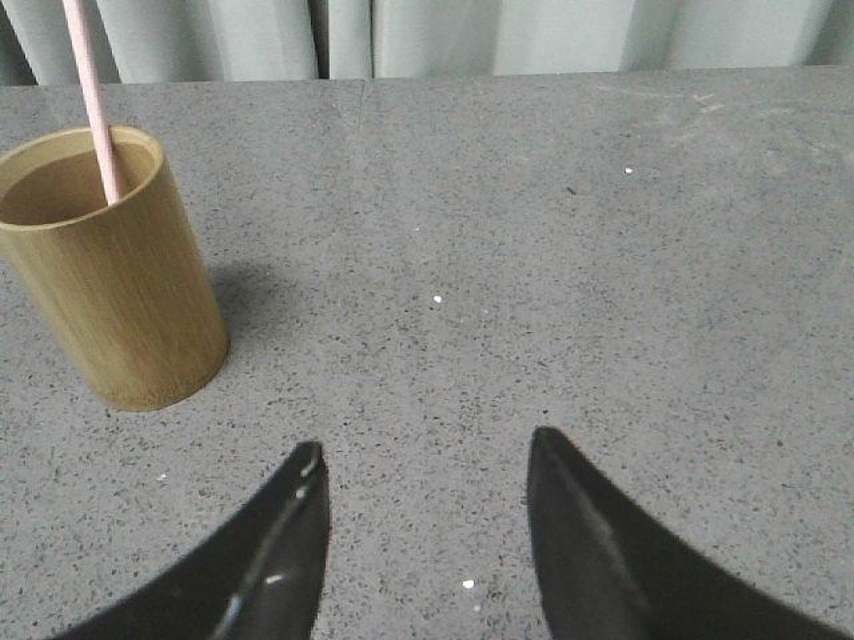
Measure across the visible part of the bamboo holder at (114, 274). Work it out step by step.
Real size ≈ 14.5 cm
Edge pixels: (57, 132), (156, 406)
Apparent size = sqrt((156 - 57)^2 + (406 - 132)^2) = 291 px
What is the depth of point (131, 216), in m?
0.282
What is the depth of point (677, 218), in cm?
46.7
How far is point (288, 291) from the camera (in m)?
0.422
